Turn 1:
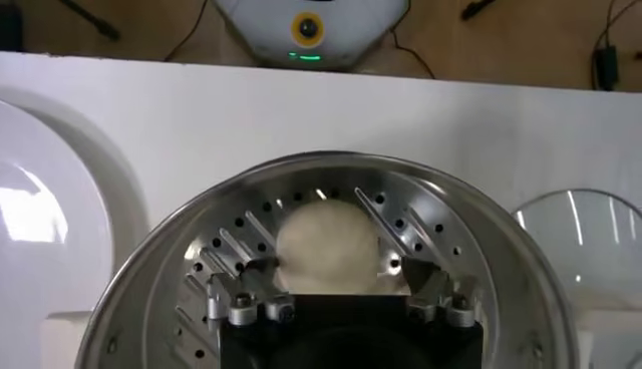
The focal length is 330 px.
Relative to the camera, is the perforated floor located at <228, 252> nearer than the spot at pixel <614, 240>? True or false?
true
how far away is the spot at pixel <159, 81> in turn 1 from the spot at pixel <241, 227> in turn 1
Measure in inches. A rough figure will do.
9 in
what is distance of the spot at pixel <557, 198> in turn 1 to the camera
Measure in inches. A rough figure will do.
17 in
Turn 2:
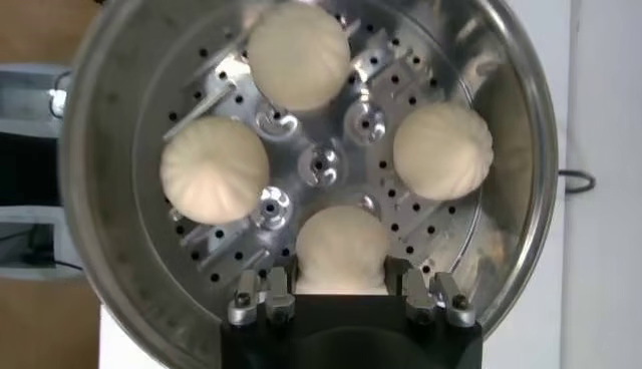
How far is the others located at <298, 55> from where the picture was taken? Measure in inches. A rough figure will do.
9 in
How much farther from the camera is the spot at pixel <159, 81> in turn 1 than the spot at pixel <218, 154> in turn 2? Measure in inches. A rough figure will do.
6 in
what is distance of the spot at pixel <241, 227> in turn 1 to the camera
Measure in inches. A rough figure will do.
10 in
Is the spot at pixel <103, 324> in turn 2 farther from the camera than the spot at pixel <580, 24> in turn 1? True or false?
false
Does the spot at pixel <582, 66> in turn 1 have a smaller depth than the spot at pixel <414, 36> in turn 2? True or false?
false
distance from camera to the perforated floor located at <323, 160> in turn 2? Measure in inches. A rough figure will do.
10 in
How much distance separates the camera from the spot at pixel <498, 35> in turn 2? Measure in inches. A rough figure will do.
8 in
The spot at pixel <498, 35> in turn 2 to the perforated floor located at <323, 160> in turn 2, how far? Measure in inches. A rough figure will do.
6 in
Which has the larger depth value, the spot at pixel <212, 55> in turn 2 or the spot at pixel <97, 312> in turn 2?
the spot at pixel <97, 312> in turn 2
